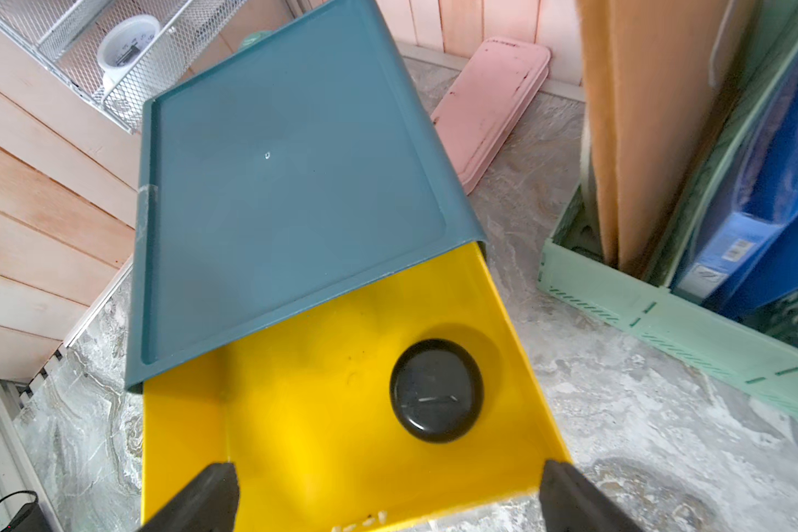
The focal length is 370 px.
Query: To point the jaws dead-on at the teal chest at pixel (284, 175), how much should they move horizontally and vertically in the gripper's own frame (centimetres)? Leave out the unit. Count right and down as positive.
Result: [-6.1, -4.1]
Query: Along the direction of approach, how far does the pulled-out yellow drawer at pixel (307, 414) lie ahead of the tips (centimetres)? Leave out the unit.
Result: 9.4
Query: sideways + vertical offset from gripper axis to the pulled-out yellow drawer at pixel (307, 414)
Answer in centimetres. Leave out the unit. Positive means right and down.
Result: [-5.0, 7.7]
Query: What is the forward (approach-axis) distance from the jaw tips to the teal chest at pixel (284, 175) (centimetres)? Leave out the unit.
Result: 14.2
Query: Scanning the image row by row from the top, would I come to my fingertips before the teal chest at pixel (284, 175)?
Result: no
